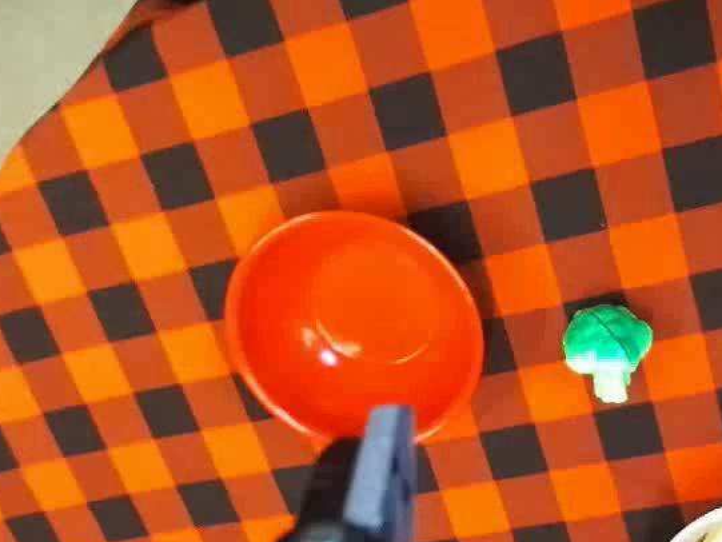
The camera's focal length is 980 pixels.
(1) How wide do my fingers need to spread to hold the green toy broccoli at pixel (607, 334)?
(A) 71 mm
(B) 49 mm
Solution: B
